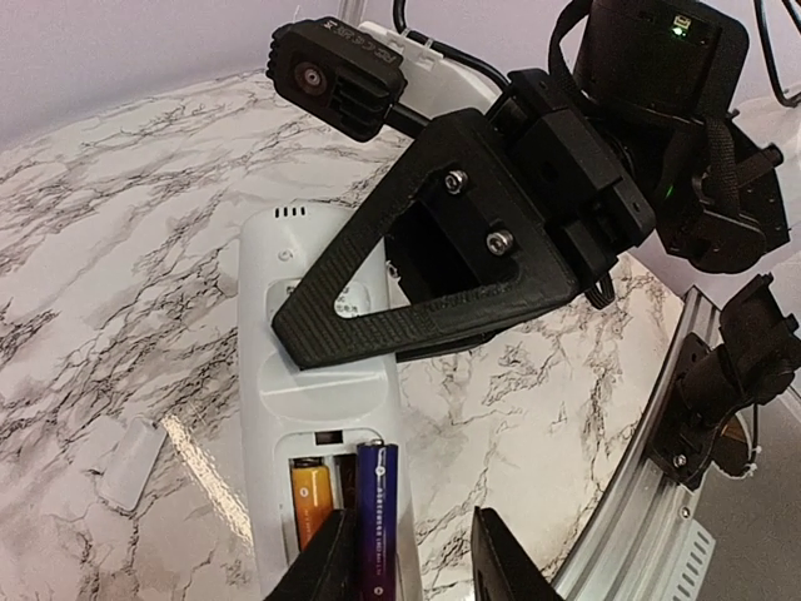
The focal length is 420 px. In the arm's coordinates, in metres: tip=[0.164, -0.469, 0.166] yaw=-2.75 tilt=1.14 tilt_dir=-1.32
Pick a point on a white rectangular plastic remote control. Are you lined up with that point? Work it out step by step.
White rectangular plastic remote control: pixel (319, 401)
Where the gripper would land, going straight down: (404, 534)
Error right in the image ≈ -0.026 m
Error up in the image ≈ 0.029 m
Image right, in the arm's axes = (cos(yaw), sin(yaw)) = (cos(-2.75), sin(-2.75)) = (-0.924, -0.382)
Image up, in the arm's axes = (-sin(yaw), cos(yaw)) = (0.382, -0.924)
Move = error right × image right + error up × image up = -0.026 × (-0.924, -0.382) + 0.029 × (0.382, -0.924) = (0.035, -0.017) m
Target = tip + move = (0.164, -0.469) + (0.035, -0.017) = (0.199, -0.486) m
Distance to move = √(0.035² + (-0.017)²) = 0.039 m
Lined up (within 0.02 m)? 0.039 ≥ 0.02, so no
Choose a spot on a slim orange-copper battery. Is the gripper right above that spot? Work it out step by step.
Slim orange-copper battery: pixel (308, 498)
Where the gripper would land, going straight down: (404, 534)
Error right in the image ≈ -0.026 m
Error up in the image ≈ 0.006 m
Image right, in the arm's axes = (cos(yaw), sin(yaw)) = (cos(-2.75), sin(-2.75)) = (-0.924, -0.382)
Image up, in the arm's axes = (-sin(yaw), cos(yaw)) = (0.382, -0.924)
Move = error right × image right + error up × image up = -0.026 × (-0.924, -0.382) + 0.006 × (0.382, -0.924) = (0.026, 0.004) m
Target = tip + move = (0.164, -0.469) + (0.026, 0.004) = (0.190, -0.465) m
Distance to move = √(0.026² + 0.004²) = 0.026 m
Lined up (within 0.02 m)? 0.026 ≥ 0.02, so no
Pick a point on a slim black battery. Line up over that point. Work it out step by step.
Slim black battery: pixel (377, 501)
Where the gripper would land, going straight down: (404, 534)
Error right in the image ≈ -0.010 m
Error up in the image ≈ 0.004 m
Image right, in the arm's axes = (cos(yaw), sin(yaw)) = (cos(-2.75), sin(-2.75)) = (-0.924, -0.382)
Image up, in the arm's axes = (-sin(yaw), cos(yaw)) = (0.382, -0.924)
Move = error right × image right + error up × image up = -0.010 × (-0.924, -0.382) + 0.004 × (0.382, -0.924) = (0.011, 0.000) m
Target = tip + move = (0.164, -0.469) + (0.011, 0.000) = (0.175, -0.469) m
Distance to move = √(0.011² + 0.000²) = 0.011 m
Lined up already (within 0.02 m)? 0.011 < 0.02, so yes
